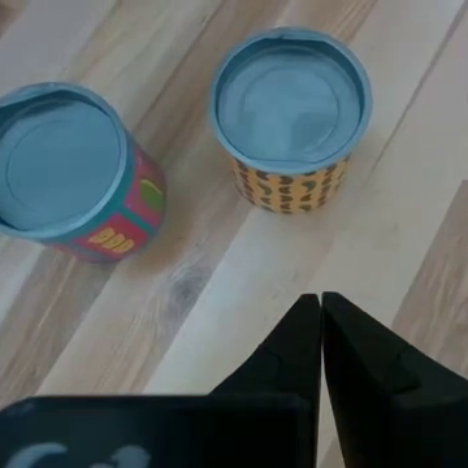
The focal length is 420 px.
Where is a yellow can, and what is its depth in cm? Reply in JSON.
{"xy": [290, 120], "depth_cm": 16.8}
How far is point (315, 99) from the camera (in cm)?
17.0
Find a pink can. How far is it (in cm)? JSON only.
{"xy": [56, 164], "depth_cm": 16.8}
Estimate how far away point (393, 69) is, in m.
0.231
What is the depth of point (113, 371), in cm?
19.7
